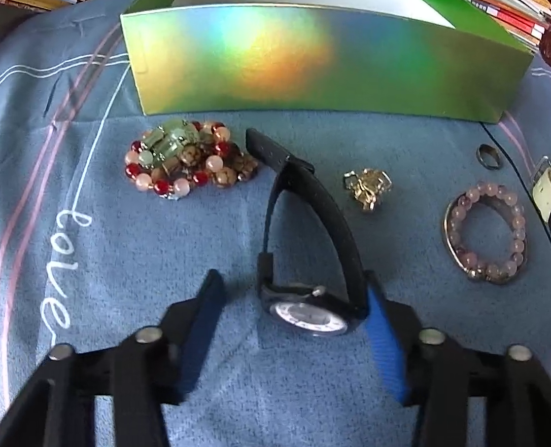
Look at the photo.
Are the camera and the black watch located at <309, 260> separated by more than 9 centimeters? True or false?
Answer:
True.
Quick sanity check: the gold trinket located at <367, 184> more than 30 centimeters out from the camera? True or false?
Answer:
False.
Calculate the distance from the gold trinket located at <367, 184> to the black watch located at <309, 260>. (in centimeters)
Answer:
4.5 centimeters.
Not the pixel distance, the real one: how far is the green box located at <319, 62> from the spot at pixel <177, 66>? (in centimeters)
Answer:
8.0 centimeters.
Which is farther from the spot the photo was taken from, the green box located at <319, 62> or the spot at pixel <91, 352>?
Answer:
The green box located at <319, 62>.
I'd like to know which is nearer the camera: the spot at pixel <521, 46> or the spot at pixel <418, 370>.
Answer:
The spot at pixel <418, 370>.
